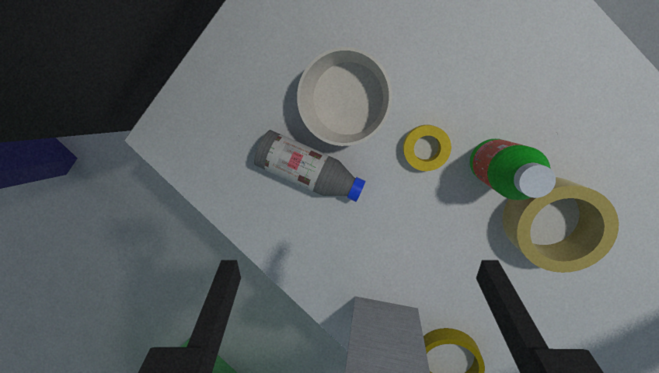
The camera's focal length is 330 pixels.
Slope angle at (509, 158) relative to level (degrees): 59
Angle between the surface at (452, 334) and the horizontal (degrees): 90
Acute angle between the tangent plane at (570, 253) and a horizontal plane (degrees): 90
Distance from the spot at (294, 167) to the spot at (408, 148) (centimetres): 14.2
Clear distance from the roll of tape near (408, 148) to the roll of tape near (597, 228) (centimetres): 9.7
